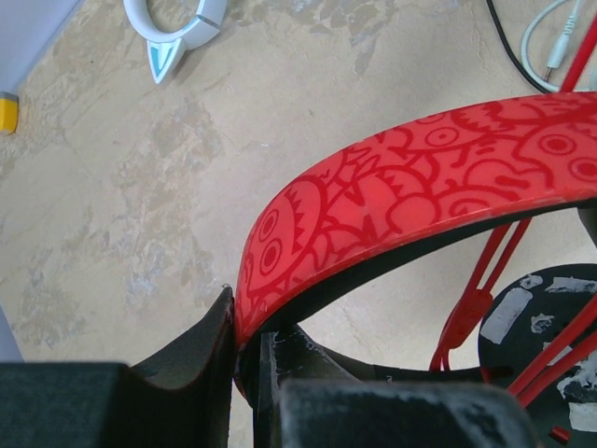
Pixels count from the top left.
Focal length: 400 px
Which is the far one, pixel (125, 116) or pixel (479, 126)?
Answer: pixel (125, 116)
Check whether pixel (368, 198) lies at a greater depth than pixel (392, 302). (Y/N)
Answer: N
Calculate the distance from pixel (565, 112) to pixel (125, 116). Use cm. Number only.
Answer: 46.3
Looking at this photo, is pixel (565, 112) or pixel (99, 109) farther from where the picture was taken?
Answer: pixel (99, 109)
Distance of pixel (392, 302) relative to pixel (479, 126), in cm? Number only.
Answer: 27.2
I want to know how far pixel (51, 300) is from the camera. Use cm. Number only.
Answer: 48.1
